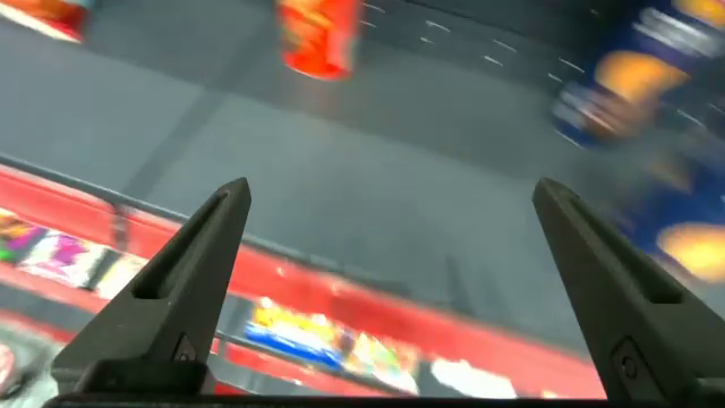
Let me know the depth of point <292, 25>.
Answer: 0.343 meters
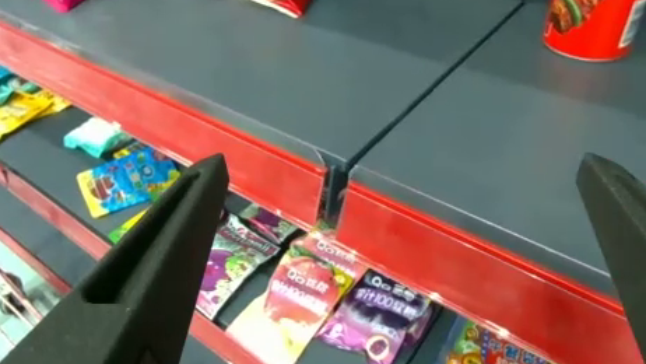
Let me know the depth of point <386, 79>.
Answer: 0.331 meters
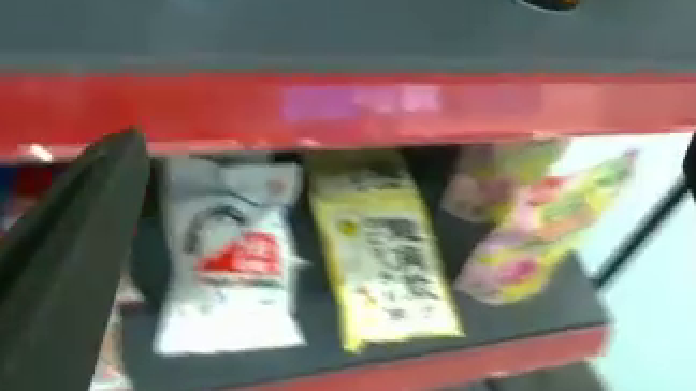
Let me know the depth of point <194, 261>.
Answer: 0.741 meters
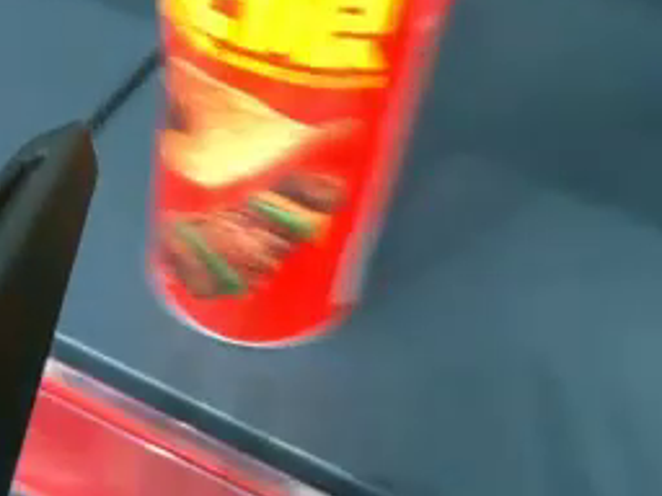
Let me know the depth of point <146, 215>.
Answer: 0.279 meters
